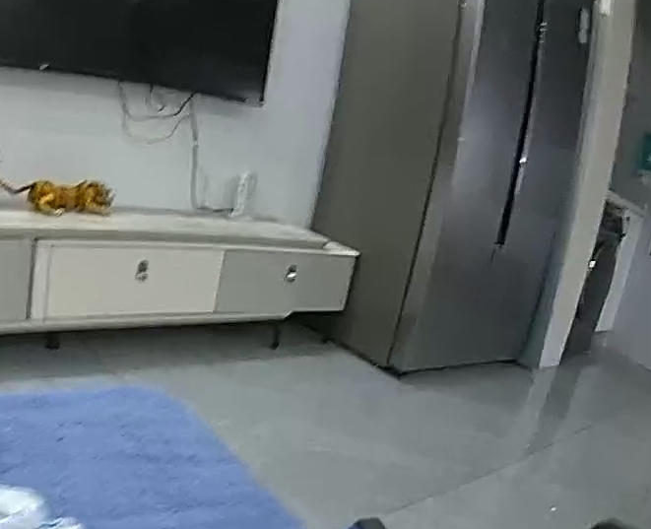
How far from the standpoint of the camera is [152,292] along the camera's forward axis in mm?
1709

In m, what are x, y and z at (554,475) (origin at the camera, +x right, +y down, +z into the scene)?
(0.742, 0.604, 1.707)

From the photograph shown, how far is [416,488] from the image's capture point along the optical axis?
1422 mm

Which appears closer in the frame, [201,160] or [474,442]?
[474,442]

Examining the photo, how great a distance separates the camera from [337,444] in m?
1.536

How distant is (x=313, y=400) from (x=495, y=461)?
0.585m

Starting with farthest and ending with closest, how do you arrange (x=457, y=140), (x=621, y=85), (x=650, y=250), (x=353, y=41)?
(x=650, y=250), (x=621, y=85), (x=353, y=41), (x=457, y=140)

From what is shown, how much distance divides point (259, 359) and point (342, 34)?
1313 millimetres

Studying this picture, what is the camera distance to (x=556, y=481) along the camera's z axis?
1.670 metres

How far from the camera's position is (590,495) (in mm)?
1630

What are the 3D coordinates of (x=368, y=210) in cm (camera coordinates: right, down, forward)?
(16.4, -20.1, 223.7)

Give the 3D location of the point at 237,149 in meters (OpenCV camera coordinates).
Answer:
(-0.298, -0.413, 2.120)

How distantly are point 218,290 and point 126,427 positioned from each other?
1.423m

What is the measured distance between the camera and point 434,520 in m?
1.293

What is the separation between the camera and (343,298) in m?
2.273

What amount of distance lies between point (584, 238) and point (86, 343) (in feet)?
7.472

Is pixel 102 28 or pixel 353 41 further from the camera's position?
pixel 353 41

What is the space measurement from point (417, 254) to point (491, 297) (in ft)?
1.619

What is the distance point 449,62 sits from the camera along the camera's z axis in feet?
6.465

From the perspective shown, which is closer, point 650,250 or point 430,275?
point 430,275

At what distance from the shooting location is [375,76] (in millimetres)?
2213

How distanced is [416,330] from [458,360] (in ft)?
1.201

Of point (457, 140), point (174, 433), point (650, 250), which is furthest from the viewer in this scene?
point (650, 250)
